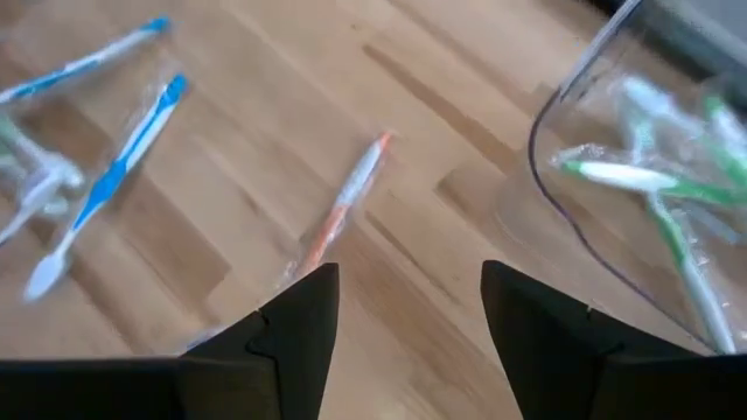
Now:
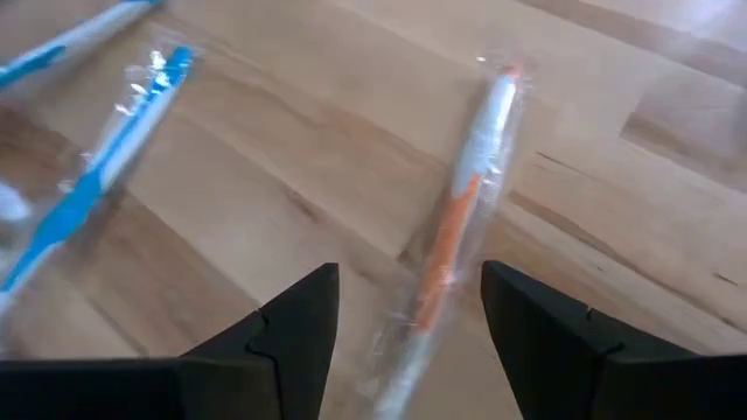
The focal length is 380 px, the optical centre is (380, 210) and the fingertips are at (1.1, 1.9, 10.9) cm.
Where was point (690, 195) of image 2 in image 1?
[457, 232]
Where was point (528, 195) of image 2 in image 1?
[375, 215]
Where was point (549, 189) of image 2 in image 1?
[386, 214]
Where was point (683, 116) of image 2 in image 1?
[468, 184]
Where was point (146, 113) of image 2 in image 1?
[155, 122]
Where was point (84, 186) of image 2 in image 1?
[116, 166]
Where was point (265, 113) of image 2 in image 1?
[232, 136]
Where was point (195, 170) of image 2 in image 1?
[187, 167]
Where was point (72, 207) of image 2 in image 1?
[110, 179]
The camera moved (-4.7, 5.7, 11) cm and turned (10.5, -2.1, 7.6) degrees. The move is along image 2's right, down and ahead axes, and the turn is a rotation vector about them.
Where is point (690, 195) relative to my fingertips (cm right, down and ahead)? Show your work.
Same point in image 1: (457, 232)
Lens distortion: small
Without the rotation = (457, 232) rotated by (-10.5, 2.1, -7.6) degrees = (481, 292)
Shift in x = 481 - 690 = -209 px
Pixels from centre = 481 - 380 = 101 px
Depth = (focal length · move right - pixels from centre · move ahead) / shift = (380 · (-4.7) - 101 · 11) / (-209) = (-1786 - 1111) / (-209) = -2897 / (-209) = 13.9 cm
Right of the camera ≈ 11.5 cm
Down from the camera ≈ -0.6 cm
From the fingertips = (right, down, depth) - fingertips = (11.5, -0.6, 13.9) - (1.1, 1.9, 10.9) = (10.4, -2.5, 3.0) cm
Is that point where the fingertips would close? no
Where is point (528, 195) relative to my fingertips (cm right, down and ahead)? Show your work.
Same point in image 1: (375, 215)
Lens distortion: small
Without the rotation = (375, 215) rotated by (-10.5, 2.1, -7.6) degrees = (394, 285)
Shift in x = 394 - 528 = -134 px
Pixels from centre = 394 - 380 = 14 px
Depth = (focal length · move right - pixels from centre · move ahead) / shift = (380 · (-4.7) - 14 · 11) / (-134) = (-1786 - 154) / (-134) = -1940 / (-134) = 14.5 cm
Right of the camera = (x - centre x) · depth / focal length = (528 - 380) · 14.5 / 380 = 5.6 cm
Down from the camera = (y - centre y) · depth / focal length = (195 - 210) · 14.5 / 380 = -0.6 cm
From the fingertips = (right, down, depth) - fingertips = (5.6, -0.6, 14.5) - (1.1, 1.9, 10.9) = (4.5, -2.5, 3.6) cm
Is that point where the fingertips would close? no
